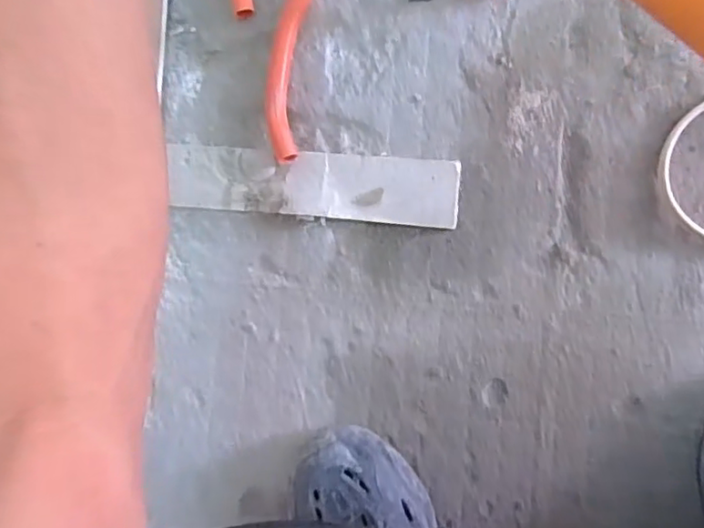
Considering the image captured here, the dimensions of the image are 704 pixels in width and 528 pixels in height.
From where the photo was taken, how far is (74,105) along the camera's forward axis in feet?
0.567

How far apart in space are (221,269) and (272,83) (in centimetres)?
18.9

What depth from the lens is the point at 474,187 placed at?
546 mm

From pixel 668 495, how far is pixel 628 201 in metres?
0.260

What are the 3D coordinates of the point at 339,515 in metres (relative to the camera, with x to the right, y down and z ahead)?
(-0.009, 0.215, 0.539)

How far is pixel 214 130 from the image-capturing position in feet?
1.938

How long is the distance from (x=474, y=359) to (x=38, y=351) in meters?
0.437

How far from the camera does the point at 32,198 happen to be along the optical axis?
0.548 ft

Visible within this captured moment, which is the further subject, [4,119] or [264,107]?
[264,107]

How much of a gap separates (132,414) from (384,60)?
0.448m

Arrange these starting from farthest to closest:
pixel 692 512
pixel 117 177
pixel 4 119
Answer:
1. pixel 692 512
2. pixel 117 177
3. pixel 4 119

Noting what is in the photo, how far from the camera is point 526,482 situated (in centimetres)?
55.3

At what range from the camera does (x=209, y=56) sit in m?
0.598

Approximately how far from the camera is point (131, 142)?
0.623 feet

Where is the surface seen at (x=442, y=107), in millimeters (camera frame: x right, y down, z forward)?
(86, -148, 548)

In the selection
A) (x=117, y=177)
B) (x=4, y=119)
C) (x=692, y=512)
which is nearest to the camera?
(x=4, y=119)

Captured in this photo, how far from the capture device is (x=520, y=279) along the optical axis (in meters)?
0.543

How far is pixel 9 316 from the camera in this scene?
0.169 m

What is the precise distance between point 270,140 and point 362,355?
0.222m

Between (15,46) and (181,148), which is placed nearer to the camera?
(15,46)

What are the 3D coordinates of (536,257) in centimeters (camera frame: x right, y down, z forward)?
(17.0, -0.7, 53.9)

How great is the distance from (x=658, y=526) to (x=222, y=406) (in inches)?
16.27

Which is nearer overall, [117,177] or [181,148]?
[117,177]
